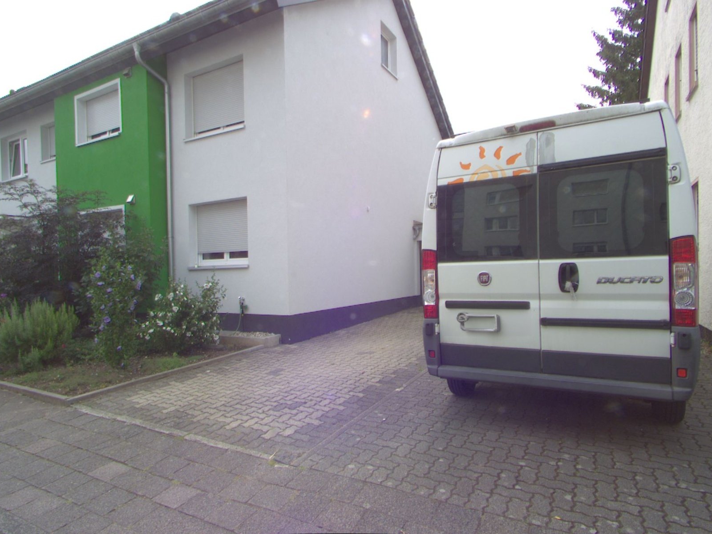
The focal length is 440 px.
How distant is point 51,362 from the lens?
21.5ft

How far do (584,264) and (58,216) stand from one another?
870 centimetres

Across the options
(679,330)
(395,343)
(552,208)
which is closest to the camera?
(679,330)

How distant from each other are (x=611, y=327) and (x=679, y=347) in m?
0.41

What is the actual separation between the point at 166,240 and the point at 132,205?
7.38 ft

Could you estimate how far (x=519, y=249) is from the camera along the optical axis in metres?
3.62

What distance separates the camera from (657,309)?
3206 millimetres

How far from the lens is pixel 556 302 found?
139 inches

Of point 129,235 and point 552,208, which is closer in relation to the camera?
point 552,208

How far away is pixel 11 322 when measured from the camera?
6.01m

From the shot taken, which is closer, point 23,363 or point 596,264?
point 596,264

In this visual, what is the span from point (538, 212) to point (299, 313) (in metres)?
5.45

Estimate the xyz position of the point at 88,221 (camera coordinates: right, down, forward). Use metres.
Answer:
(-5.40, -0.88, 8.60)

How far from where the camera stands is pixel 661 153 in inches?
125

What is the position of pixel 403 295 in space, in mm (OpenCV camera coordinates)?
(1380, 817, 12836)

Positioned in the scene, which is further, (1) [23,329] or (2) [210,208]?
(2) [210,208]

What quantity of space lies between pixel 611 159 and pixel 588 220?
1.44 feet

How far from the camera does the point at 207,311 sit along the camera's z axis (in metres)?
7.50

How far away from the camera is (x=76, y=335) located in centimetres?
783

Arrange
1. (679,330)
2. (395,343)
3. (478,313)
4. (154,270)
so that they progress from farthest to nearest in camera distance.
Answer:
1. (154,270)
2. (395,343)
3. (478,313)
4. (679,330)

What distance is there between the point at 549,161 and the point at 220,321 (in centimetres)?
583

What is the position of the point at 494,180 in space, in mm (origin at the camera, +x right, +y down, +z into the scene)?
(1168, -708, 3768)

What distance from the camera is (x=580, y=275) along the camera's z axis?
131 inches
